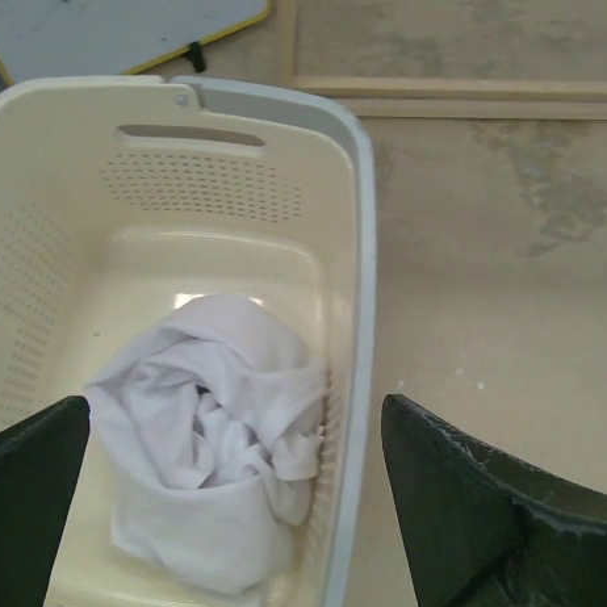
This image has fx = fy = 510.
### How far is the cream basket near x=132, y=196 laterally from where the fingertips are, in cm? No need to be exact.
I'd say 11 cm left.

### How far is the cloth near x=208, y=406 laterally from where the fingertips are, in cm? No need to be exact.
I'd say 3 cm left.

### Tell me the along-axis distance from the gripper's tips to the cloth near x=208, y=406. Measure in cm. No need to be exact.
It's 14 cm.

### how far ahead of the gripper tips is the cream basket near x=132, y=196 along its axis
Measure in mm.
Around 313 mm to go.

